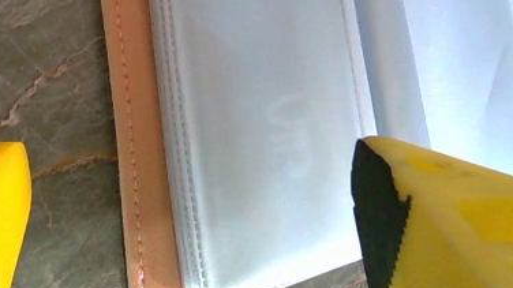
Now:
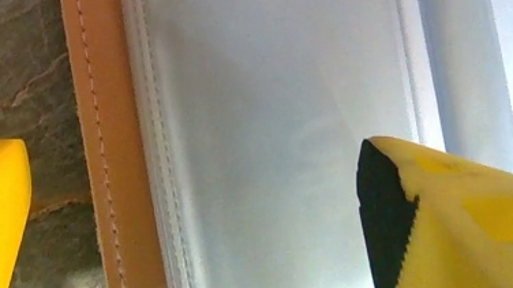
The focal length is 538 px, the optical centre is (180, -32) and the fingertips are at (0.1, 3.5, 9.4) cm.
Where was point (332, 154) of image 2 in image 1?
[296, 122]
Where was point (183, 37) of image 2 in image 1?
[194, 24]
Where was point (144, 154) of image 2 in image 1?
[160, 116]
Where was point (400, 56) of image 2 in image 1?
[344, 52]
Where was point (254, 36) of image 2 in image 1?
[244, 28]
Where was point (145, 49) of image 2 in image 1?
[167, 31]
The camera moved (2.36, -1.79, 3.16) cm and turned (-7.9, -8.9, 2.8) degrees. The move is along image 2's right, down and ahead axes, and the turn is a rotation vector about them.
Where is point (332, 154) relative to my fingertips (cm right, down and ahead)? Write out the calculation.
Match in image 1: (296, 122)
Lens distortion: small
Without the rotation = (296, 122) rotated by (7.9, 8.9, -2.8) degrees = (388, 42)
Parallax in y = 42 - 154 = -112 px
Pixels from centre = 42 - (-32) = 74 px
Depth = (focal length × move down - pixels from centre × move ahead) / parallax = (538 × (-1.79) - 74 × 3.16) / (-112) = (-963.02 - 233.84) / (-112) = -1196.86 / (-112) = 10.7 cm
Right of the camera = (x - centre x) × depth / focal length = (332 - 180) × 10.7 / 538 = 3.0 cm
Down from the camera = (y - centre y) × depth / focal length = (154 - (-32)) × 10.7 / 538 = 3.7 cm
From the fingertips = (right, down, depth) - fingertips = (3.0, 3.7, 10.7) - (0.1, 3.5, 9.4) = (2.9, 0.2, 1.3) cm
Would the fingertips close on that exact spot? maybe
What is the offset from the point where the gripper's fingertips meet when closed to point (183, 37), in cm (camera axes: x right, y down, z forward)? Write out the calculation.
Match in image 1: (194, 24)
Lens distortion: small
Without the rotation = (194, 24) rotated by (7.9, 8.9, -2.8) degrees = (279, -53)
Parallax in x = 279 - 183 = 96 px
Pixels from centre = 279 - 180 = 99 px
Depth = (focal length × move right - pixels from centre × move ahead) / parallax = (538 × 2.36 - 99 × 3.16) / 96 = (1269.68 - 312.84) / 96 = 956.84 / 96 = 10.0 cm
Right of the camera = (x - centre x) × depth / focal length = (183 - 180) × 10.0 / 538 = 0.1 cm
Down from the camera = (y - centre y) × depth / focal length = (37 - (-32)) × 10.0 / 538 = 1.3 cm
From the fingertips = (right, down, depth) - fingertips = (0.1, 1.3, 10.0) - (0.1, 3.5, 9.4) = (0.0, -2.2, 0.6) cm
Would the fingertips close on that exact spot? no
